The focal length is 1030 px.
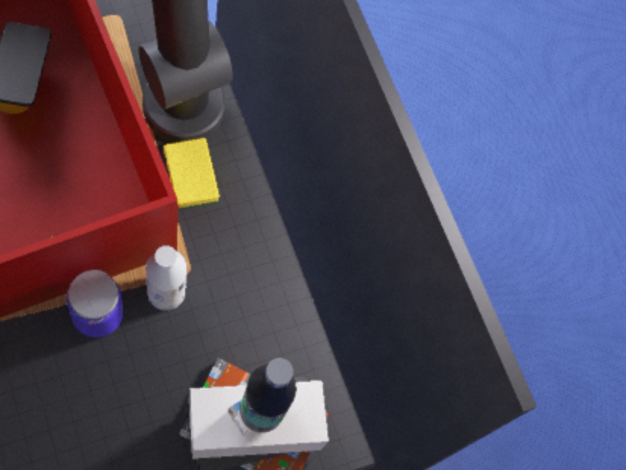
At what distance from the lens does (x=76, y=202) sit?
1.589 meters

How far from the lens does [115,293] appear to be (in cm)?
144.7

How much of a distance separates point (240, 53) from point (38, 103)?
2.562 feet

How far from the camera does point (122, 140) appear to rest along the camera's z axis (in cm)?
163.5

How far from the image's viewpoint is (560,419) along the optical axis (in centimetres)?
251.3

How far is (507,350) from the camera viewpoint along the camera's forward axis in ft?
4.659

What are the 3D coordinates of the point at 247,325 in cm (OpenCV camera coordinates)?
(-9.9, 13.6, 156.3)

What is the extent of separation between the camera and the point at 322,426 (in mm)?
1402

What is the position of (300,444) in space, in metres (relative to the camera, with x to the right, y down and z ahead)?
(-0.017, 0.283, 1.404)

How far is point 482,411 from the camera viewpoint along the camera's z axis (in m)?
1.540

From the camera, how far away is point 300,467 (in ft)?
4.853

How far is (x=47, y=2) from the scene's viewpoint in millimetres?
1705

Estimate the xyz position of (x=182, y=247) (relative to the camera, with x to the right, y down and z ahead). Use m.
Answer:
(-0.202, 0.020, 1.590)
